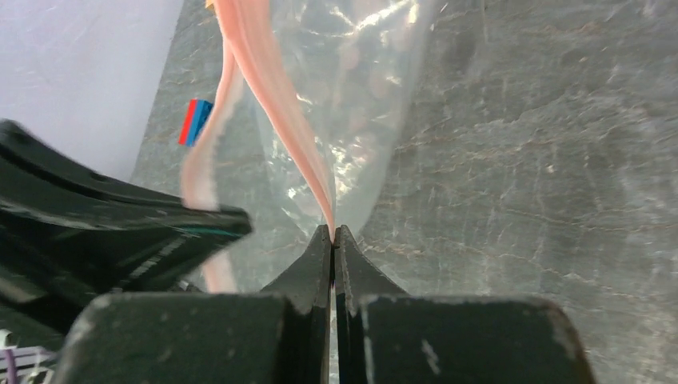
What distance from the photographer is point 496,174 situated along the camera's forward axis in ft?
0.80

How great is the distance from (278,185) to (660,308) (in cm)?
31.5

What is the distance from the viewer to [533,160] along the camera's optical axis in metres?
0.23

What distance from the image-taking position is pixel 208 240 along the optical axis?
193 mm

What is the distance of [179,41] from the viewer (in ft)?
1.96

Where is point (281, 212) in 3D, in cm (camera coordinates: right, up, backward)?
(-6.0, -2.0, -37.0)

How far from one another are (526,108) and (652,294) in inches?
5.21

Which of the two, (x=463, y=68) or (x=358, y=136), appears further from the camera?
(x=358, y=136)

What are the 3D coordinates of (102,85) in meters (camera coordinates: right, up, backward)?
(-0.426, 0.196, -0.623)

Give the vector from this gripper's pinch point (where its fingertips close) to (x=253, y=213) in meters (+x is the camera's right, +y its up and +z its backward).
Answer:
(-0.094, -0.006, -0.246)

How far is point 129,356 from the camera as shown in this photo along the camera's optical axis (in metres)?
0.03

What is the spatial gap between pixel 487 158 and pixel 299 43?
245 millimetres

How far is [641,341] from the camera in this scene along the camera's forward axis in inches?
7.28

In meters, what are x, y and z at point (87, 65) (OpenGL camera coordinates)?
(-0.437, 0.224, -0.599)

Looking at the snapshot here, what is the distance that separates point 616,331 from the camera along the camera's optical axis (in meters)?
0.19

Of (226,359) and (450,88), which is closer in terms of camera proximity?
(226,359)

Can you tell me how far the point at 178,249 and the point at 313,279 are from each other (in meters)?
0.12

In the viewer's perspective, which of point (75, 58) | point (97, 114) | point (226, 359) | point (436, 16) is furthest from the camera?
point (97, 114)

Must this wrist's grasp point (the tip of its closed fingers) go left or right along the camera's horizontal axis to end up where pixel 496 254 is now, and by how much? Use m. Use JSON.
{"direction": "right", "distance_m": 0.110}

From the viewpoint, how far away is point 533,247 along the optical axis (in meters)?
0.22

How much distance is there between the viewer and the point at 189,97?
1.759 feet

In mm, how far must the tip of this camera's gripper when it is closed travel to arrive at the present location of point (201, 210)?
83

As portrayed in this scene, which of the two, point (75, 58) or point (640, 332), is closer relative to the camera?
point (640, 332)

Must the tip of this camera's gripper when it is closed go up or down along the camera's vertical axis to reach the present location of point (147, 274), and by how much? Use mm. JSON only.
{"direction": "down", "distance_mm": 26}

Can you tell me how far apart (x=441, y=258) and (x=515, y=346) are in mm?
238

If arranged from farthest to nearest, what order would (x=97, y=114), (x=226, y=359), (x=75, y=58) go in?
(x=97, y=114) → (x=75, y=58) → (x=226, y=359)

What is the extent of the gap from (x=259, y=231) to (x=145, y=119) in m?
0.45
